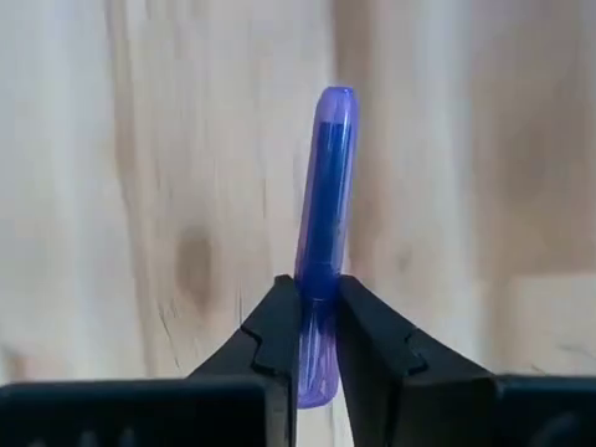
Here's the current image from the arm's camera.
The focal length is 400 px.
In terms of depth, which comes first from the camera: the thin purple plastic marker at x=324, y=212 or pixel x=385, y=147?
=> the thin purple plastic marker at x=324, y=212
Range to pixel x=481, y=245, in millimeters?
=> 134mm
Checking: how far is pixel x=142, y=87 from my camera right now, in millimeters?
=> 157mm
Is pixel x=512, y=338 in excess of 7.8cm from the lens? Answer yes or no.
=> yes
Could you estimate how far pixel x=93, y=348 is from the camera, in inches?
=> 6.7in
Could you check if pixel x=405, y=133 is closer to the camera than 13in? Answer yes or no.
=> yes
